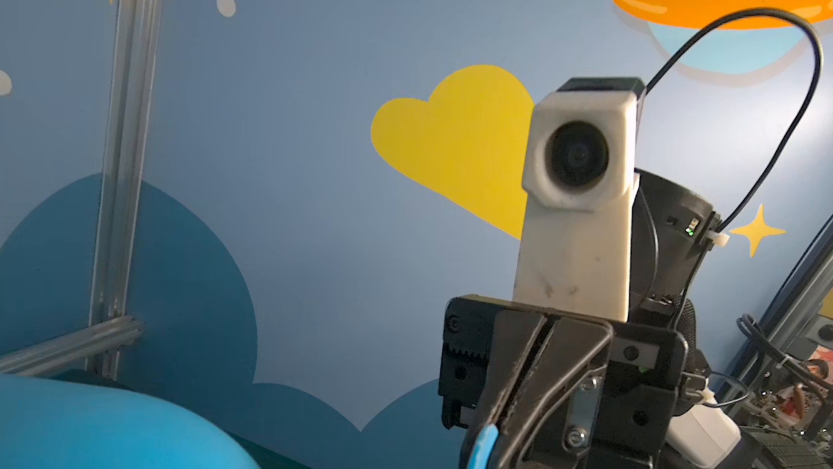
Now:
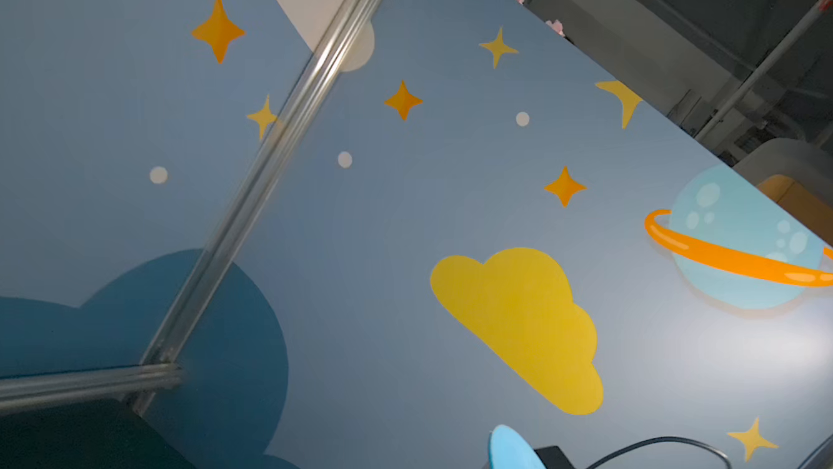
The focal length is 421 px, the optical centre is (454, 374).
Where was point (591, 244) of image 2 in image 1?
[550, 40]
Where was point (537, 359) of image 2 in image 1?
[513, 203]
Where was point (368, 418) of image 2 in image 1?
[348, 317]
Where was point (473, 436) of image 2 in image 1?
hidden
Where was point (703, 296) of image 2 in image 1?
[690, 71]
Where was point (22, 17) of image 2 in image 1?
out of view
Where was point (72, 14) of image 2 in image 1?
out of view
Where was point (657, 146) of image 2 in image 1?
out of view
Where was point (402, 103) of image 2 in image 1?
out of view
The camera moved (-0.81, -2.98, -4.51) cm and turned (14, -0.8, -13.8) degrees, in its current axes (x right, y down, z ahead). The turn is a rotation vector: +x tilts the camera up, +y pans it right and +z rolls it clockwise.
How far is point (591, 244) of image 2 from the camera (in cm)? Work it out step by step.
Match in image 1: (550, 40)
Lens distortion: small, but non-square pixels can throw off triangulation
Depth by eye ≈ 68.3 cm
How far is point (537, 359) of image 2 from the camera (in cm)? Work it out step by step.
Match in image 1: (513, 203)
Lens distortion: small, but non-square pixels can throw off triangulation
Depth by eye ≈ 71.6 cm
